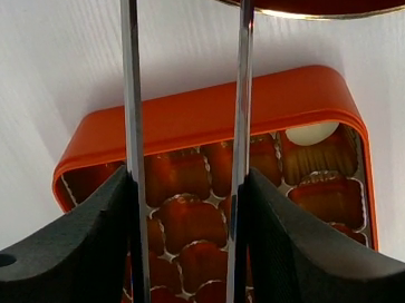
true distance the surface at (347,85) to the orange box @ (209,95)	86 millimeters.
the surface at (232,34) compared to the surface at (62,144), nearer	The surface at (232,34).
sensor-to-orange box @ (209,95) distance	270 millimeters.
depth to the surface at (246,192)	128 millimeters.
distance camera to the surface at (104,125)	273 millimeters.
camera-to-surface at (347,85) distance	271 millimeters.
